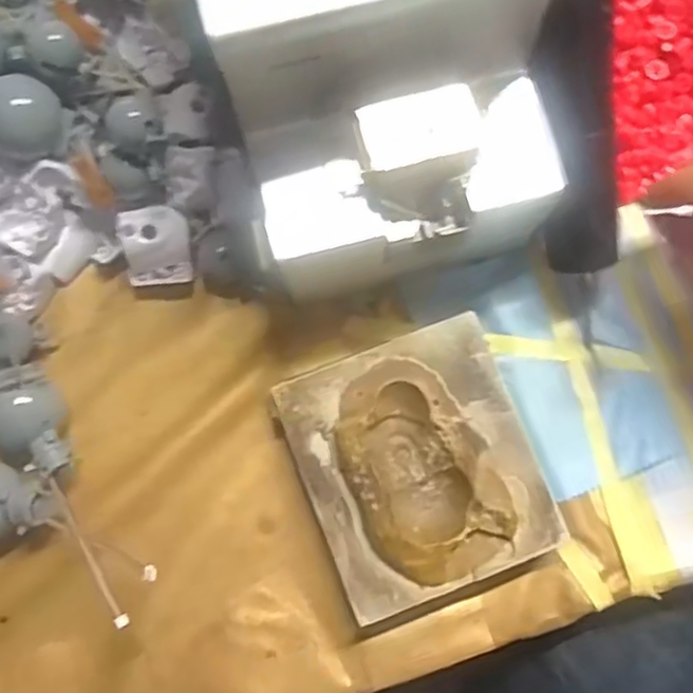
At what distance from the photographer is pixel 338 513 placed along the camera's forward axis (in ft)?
1.075

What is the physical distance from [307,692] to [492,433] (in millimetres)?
149

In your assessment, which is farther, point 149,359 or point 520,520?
point 149,359

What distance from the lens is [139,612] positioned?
13.56 inches

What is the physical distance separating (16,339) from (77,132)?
0.337 ft

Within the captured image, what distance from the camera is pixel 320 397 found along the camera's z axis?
0.339 meters

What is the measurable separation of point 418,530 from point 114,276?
0.659 ft

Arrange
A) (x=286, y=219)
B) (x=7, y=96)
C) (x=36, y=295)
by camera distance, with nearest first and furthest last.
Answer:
(x=286, y=219)
(x=7, y=96)
(x=36, y=295)

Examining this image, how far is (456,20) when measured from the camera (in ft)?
0.899

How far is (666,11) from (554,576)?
0.292 m

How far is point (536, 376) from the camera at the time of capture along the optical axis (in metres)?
0.358

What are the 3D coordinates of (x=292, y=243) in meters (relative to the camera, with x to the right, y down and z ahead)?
(-0.022, -0.042, 0.298)

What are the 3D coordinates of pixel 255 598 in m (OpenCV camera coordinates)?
(-0.043, 0.120, 0.343)

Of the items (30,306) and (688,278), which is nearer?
(688,278)

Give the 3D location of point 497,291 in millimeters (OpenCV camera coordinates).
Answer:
(75, -28, 362)

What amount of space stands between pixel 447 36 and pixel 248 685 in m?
0.294

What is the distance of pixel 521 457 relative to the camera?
1.079 feet

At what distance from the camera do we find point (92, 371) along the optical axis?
36.6cm

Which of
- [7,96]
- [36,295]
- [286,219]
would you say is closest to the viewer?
[286,219]

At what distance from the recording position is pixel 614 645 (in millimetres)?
375

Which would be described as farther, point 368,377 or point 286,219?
point 368,377

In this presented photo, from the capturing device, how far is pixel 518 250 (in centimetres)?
35.9

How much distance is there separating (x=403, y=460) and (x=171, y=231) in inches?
6.08
